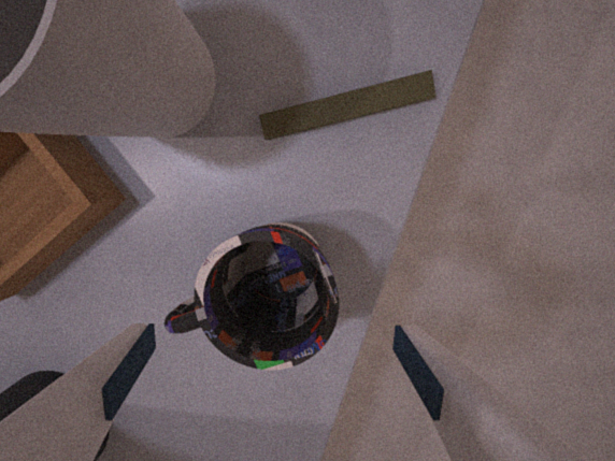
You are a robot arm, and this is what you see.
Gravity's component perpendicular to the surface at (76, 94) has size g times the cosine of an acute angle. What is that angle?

About 87 deg.

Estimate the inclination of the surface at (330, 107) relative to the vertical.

About 90 deg.

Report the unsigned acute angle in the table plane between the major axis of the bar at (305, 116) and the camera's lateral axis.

About 12 deg.

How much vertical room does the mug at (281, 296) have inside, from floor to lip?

About 6.3cm.

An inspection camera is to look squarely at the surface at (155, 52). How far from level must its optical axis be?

About 4 deg.

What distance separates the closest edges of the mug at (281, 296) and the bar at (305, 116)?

About 5.2cm.

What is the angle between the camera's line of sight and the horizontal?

About 79 deg.

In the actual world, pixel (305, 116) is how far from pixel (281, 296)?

About 11.9cm.

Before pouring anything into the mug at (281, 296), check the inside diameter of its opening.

About 6.2cm.

